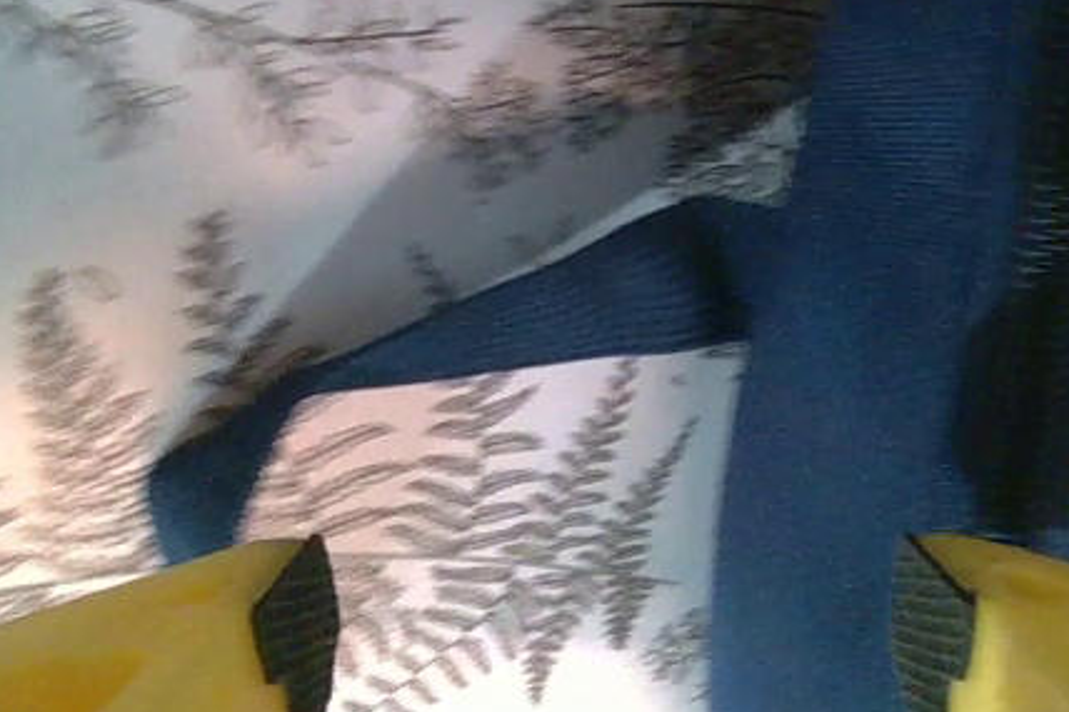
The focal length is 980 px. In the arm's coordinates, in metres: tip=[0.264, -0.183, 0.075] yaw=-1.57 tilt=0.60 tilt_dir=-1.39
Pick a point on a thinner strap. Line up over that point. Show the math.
Thinner strap: at (493, 338)
Going straight down, the gripper lands at: (382, 350)
Offset right in the image ~ 0.017 m
Offset up in the image ~ -0.002 m
Image right, in the arm's axes = (cos(yaw), sin(yaw)) = (cos(-1.57), sin(-1.57)) = (0.001, -1.000)
Image up, in the arm's axes = (-sin(yaw), cos(yaw)) = (1.000, 0.001)
Move = offset right * image right + offset up * image up = 0.017 * (0.001, -1.000) + (-0.002) * (1.000, 0.001) = (-0.002, -0.017) m
Target = tip + move = (0.264, -0.183) + (-0.002, -0.017) = (0.262, -0.200) m
Distance to move = sqrt((-0.002)**2 + (-0.017)**2) = 0.017 m
Lined up already (within 0.02 m)? 0.017 < 0.02, so yes
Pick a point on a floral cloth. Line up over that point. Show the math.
Floral cloth: at (93, 1)
Going straight down, the gripper lands at: (382, 350)
Offset right in the image ~ -0.029 m
Offset up in the image ~ 0.052 m
Image right, in the arm's axes = (cos(yaw), sin(yaw)) = (cos(-1.57), sin(-1.57)) = (0.001, -1.000)
Image up, in the arm's axes = (-sin(yaw), cos(yaw)) = (1.000, 0.001)
Move = offset right * image right + offset up * image up = -0.029 * (0.001, -1.000) + 0.052 * (1.000, 0.001) = (0.052, 0.029) m
Target = tip + move = (0.264, -0.183) + (0.052, 0.029) = (0.316, -0.154) m
Distance to move = sqrt(0.052**2 + 0.029**2) = 0.060 m
Lined up already (within 0.02 m)? 0.060 >= 0.02, so no
